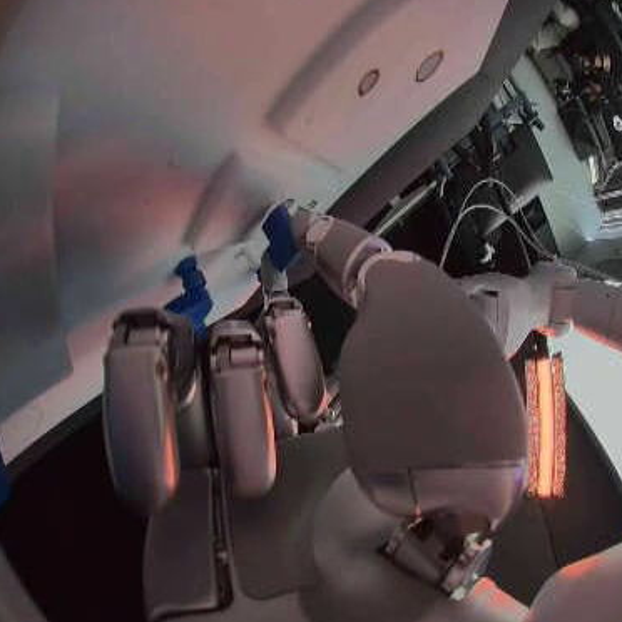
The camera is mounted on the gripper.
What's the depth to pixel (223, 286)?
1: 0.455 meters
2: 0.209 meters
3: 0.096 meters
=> 2: 0.209 meters
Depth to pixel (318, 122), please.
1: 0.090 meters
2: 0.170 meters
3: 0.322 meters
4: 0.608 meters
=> 1: 0.090 meters
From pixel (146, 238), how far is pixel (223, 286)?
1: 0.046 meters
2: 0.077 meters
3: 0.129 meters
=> 3: 0.129 meters
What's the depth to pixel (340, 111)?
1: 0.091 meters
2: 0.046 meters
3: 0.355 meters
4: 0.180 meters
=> 1: 0.091 meters
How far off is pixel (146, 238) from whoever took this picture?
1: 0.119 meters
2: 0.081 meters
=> 2: 0.081 meters
